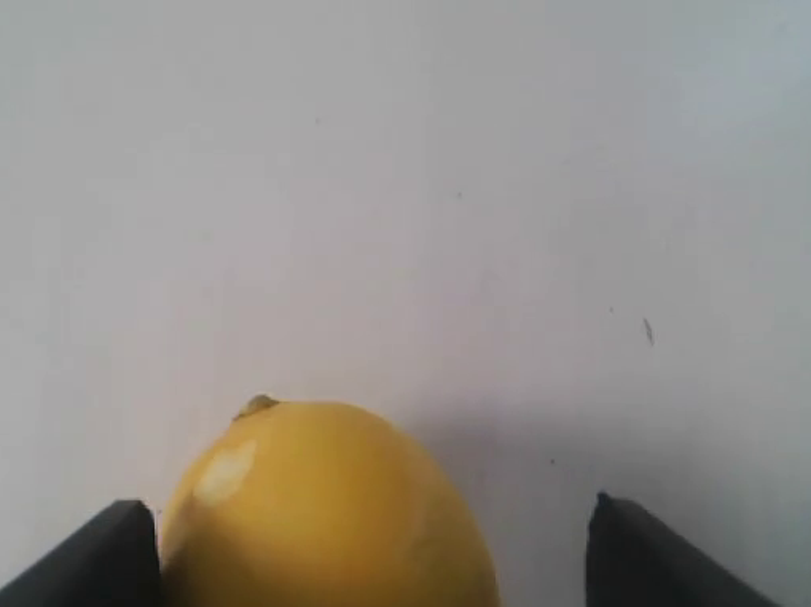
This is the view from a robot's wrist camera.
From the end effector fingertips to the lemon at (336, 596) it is 1.2cm.
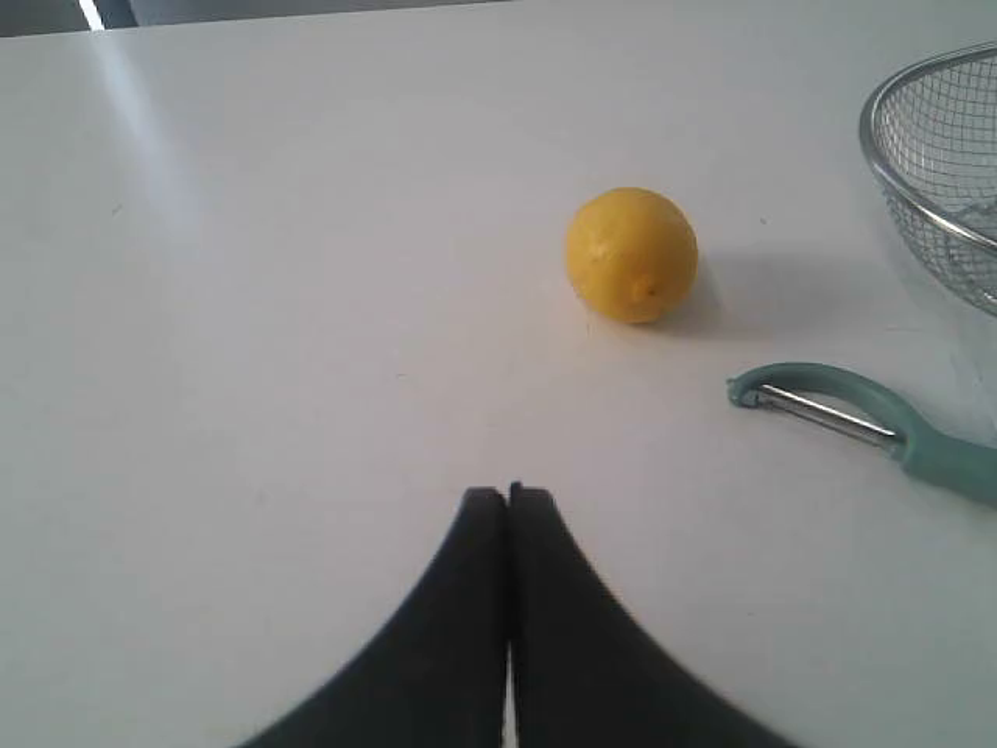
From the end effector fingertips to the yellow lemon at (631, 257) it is 18.9cm.
